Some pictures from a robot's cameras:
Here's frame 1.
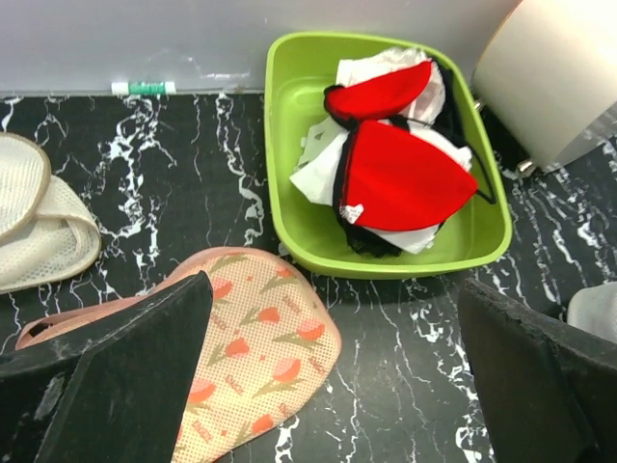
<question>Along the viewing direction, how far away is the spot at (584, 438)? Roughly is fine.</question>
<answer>7 cm</answer>
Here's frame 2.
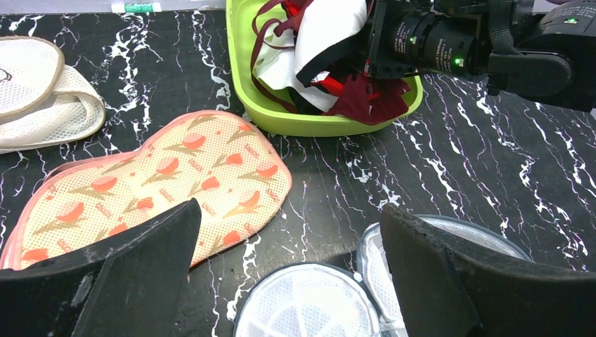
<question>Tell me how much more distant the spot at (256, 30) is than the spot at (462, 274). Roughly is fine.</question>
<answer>41 cm</answer>
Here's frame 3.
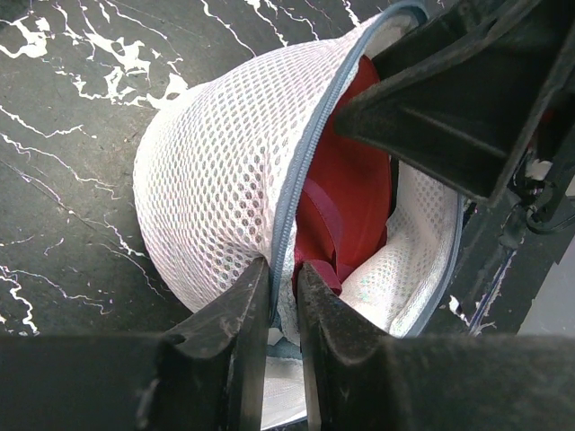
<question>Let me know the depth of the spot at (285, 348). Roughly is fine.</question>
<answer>15 cm</answer>
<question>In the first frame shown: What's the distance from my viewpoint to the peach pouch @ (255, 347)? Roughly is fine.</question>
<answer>41 cm</answer>
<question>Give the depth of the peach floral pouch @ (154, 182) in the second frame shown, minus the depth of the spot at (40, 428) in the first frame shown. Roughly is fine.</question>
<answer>30 cm</answer>
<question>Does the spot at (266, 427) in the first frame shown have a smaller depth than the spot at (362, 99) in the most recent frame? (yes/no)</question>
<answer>No</answer>
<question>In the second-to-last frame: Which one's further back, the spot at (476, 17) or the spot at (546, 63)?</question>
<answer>The spot at (476, 17)</answer>
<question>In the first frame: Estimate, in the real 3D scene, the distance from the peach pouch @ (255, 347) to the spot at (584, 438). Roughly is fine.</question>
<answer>37 cm</answer>
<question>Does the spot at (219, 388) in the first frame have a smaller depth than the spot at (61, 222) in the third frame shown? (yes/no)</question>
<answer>No</answer>
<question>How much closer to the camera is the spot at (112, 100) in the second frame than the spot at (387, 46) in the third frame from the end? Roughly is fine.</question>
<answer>15 cm</answer>
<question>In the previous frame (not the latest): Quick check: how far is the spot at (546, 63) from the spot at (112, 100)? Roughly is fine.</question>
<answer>50 cm</answer>
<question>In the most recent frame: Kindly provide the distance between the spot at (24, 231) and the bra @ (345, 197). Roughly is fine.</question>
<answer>18 cm</answer>
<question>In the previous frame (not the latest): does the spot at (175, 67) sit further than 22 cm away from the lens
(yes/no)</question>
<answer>Yes</answer>
